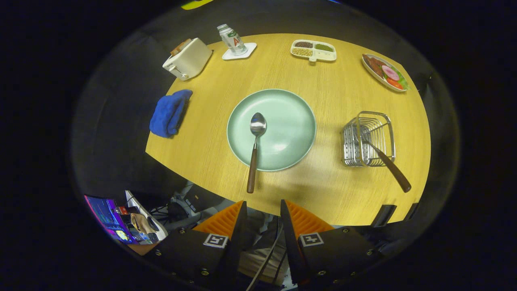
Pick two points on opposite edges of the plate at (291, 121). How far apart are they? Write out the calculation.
True size ≈ 20.5 cm
Edges: (226, 130), (316, 130)
Size in pixels = 316 - 226 = 90 px
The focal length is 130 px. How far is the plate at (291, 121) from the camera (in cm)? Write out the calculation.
Distance = focal length · true size / size in pixels = 130 · 20.5 / 90 = 29.6 cm
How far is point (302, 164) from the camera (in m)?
0.275
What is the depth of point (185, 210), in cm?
123.1
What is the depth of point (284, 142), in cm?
29.0
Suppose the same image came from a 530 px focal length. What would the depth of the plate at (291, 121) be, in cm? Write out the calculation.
Distance = focal length · true size / size in pixels = 530 · 20.5 / 90 = 120.7 cm
